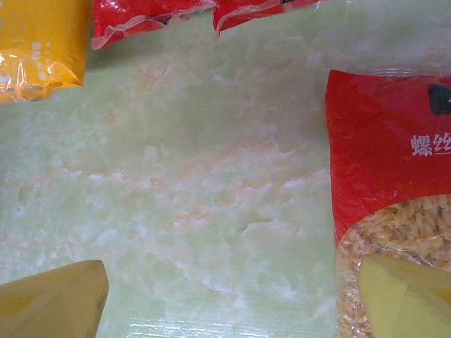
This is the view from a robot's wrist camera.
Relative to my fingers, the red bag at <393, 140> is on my right.
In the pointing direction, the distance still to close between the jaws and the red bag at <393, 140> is 9.6 cm.
